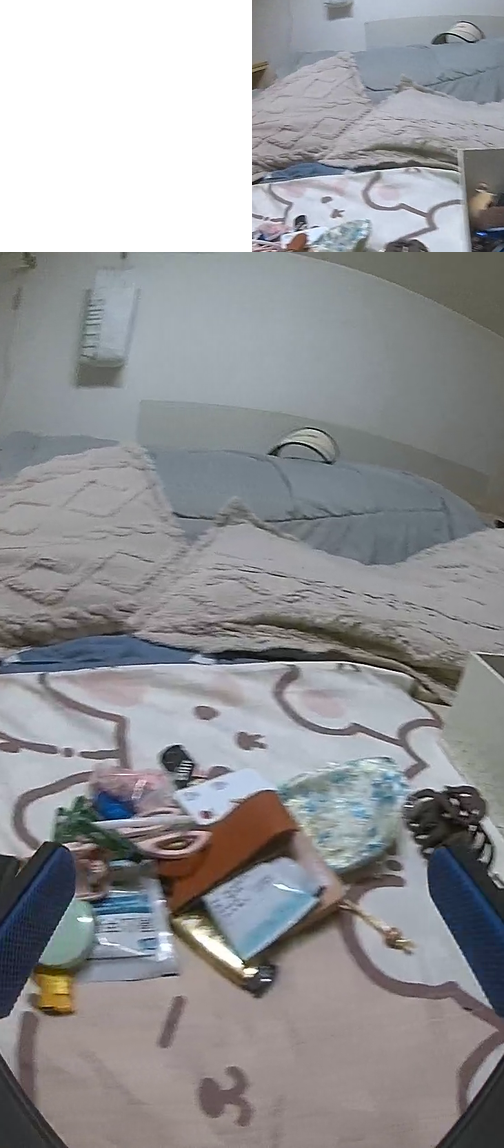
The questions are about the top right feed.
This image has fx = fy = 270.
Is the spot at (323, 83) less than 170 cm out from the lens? Yes
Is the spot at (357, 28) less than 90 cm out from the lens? No
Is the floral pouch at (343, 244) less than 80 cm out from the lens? Yes
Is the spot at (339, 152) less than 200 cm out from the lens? Yes
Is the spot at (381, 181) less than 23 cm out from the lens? No
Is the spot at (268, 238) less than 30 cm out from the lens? No
